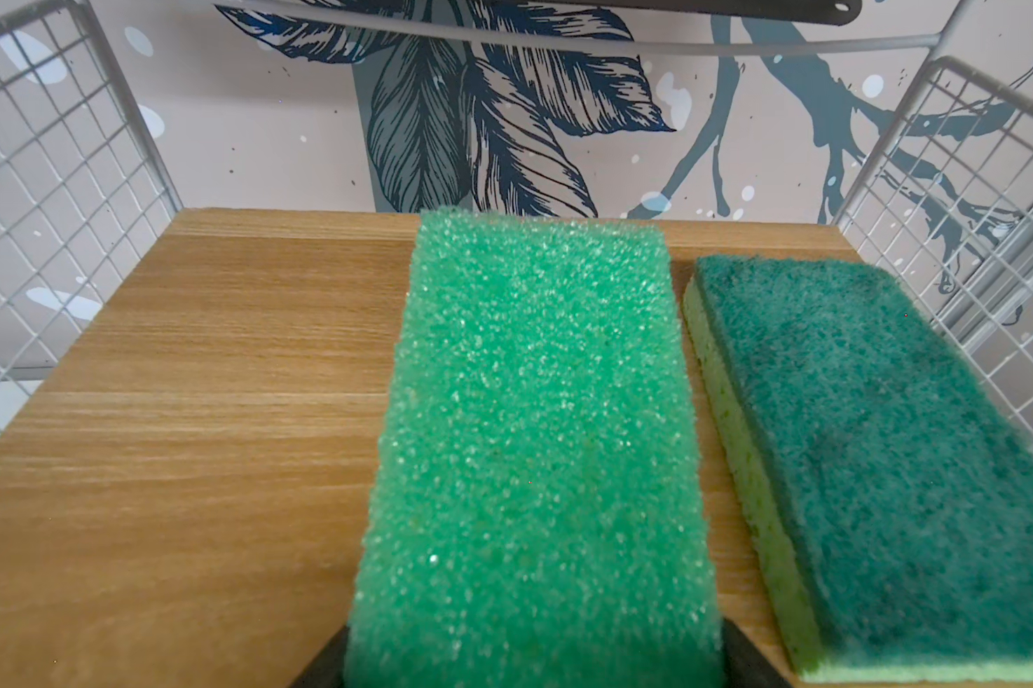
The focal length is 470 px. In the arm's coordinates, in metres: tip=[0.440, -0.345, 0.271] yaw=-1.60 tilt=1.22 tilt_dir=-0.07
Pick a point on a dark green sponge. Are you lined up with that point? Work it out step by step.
Dark green sponge: pixel (920, 455)
Spot straight below the gripper: (526, 658)
Offset right in the image ≈ 0.093 m
Offset up in the image ≈ 0.036 m
Image right, in the arm's axes = (cos(yaw), sin(yaw)) = (cos(-1.60), sin(-1.60)) = (-0.029, -1.000)
Image up, in the arm's axes = (-sin(yaw), cos(yaw)) = (1.000, -0.029)
Move = offset right × image right + offset up × image up = 0.093 × (-0.029, -1.000) + 0.036 × (1.000, -0.029) = (0.033, -0.094) m
Goal = tip + move = (0.440, -0.345) + (0.033, -0.094) = (0.473, -0.439) m
Distance to move = √(0.033² + (-0.094)²) = 0.100 m
Lined up (within 0.02 m)? 0.100 ≥ 0.02, so no
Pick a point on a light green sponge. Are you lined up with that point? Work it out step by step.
Light green sponge: pixel (534, 471)
Spot straight below the gripper: (526, 658)
Offset right in the image ≈ -0.001 m
Offset up in the image ≈ 0.024 m
Image right, in the arm's axes = (cos(yaw), sin(yaw)) = (cos(-1.60), sin(-1.60)) = (-0.029, -1.000)
Image up, in the arm's axes = (-sin(yaw), cos(yaw)) = (1.000, -0.029)
Move = offset right × image right + offset up × image up = -0.001 × (-0.029, -1.000) + 0.024 × (1.000, -0.029) = (0.024, 0.000) m
Goal = tip + move = (0.440, -0.345) + (0.024, 0.000) = (0.464, -0.345) m
Distance to move = √(0.024² + 0.000²) = 0.024 m
Lined up (within 0.02 m)? 0.024 ≥ 0.02, so no
